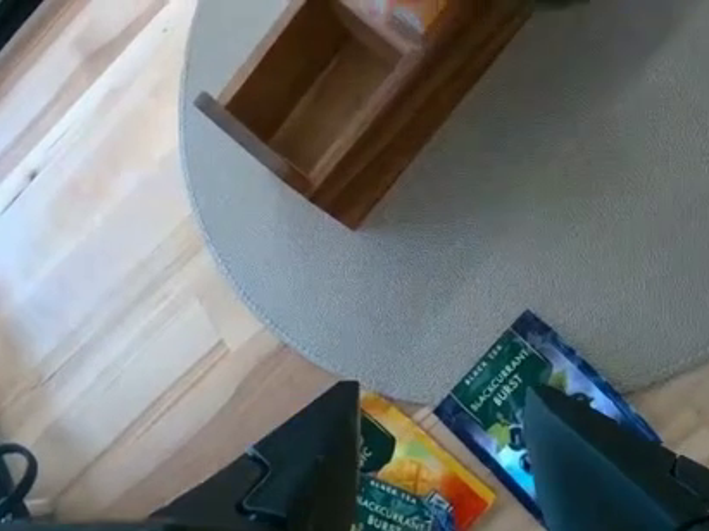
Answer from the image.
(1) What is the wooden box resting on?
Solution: The wooden box is on a grey mat.
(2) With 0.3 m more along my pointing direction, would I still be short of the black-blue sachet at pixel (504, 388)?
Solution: no
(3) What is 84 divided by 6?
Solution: 84 divided by 6 is 14.
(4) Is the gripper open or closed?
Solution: Open
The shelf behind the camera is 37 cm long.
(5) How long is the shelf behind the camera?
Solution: The shelf behind the camera is 37 cm long.
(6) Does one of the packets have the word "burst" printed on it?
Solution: Yes, it does
